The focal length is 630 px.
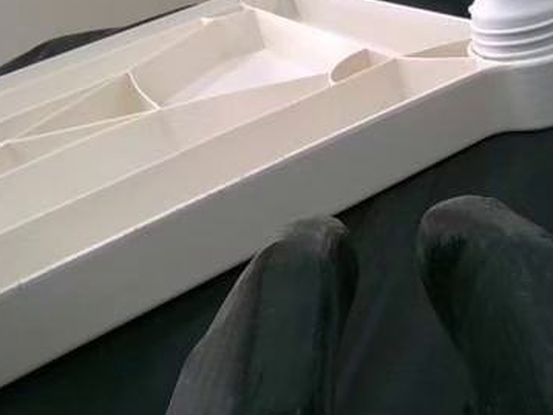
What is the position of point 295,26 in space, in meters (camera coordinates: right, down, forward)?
(0.012, -0.113, 0.383)

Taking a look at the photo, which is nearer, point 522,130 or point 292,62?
point 522,130

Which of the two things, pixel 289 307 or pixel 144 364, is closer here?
pixel 289 307

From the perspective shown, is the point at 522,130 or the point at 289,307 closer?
the point at 289,307

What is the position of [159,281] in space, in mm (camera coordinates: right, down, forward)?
(-38, 24, 213)

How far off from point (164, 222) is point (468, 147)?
0.123m

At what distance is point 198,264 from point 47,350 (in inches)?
2.14

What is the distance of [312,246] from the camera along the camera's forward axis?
0.266ft

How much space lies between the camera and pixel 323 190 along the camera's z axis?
0.735 ft

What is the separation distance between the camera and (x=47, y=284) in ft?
0.656

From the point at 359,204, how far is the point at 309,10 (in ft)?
0.746

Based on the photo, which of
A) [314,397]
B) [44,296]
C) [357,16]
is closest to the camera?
[314,397]

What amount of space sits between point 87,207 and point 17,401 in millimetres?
70

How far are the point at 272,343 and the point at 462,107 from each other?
18.5 cm

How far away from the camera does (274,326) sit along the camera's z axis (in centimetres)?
6.8

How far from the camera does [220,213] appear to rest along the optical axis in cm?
21.1

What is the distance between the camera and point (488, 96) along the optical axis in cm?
23.1

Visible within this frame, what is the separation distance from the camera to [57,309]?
0.674 ft

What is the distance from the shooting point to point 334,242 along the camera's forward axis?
0.282ft

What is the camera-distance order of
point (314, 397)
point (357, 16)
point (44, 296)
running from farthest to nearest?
point (357, 16)
point (44, 296)
point (314, 397)

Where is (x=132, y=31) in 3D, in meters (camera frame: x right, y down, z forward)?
(-0.098, -0.121, 0.430)

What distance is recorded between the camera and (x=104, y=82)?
1.243 ft

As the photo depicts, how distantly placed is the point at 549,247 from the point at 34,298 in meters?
0.168
